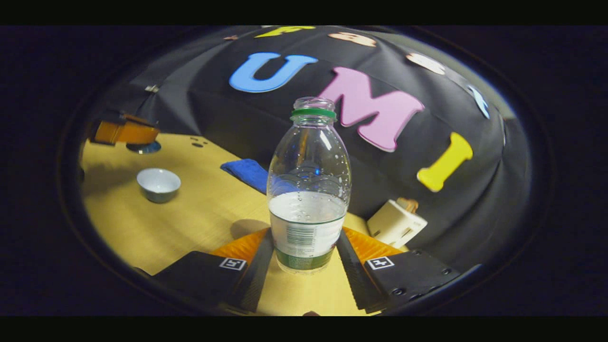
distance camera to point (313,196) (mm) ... 101
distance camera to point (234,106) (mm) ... 617
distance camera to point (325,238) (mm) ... 113
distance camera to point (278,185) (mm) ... 107
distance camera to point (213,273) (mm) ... 61
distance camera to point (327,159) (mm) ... 98
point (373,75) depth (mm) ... 437
